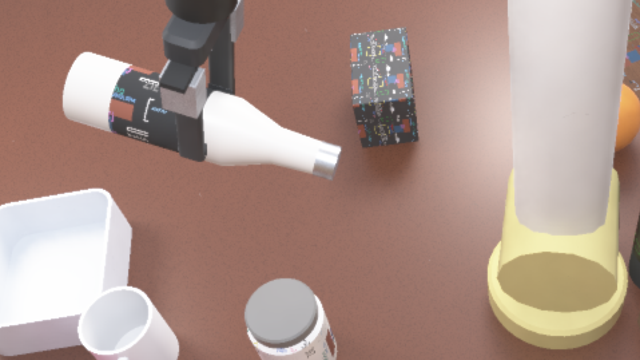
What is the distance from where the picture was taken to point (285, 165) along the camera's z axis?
0.69 m

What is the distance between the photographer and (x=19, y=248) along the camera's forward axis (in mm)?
953

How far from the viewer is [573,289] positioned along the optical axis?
0.68 meters

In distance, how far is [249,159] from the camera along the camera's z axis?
688mm

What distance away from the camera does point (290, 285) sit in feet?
2.42

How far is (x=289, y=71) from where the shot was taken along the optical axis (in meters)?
1.05

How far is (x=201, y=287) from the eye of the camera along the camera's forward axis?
875mm

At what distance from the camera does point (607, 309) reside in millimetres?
730

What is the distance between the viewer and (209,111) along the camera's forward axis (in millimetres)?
675
